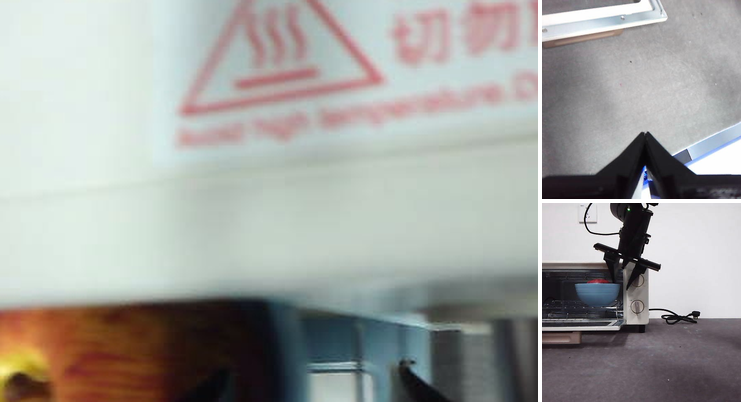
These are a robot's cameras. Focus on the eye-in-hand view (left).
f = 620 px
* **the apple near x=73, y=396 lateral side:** Left
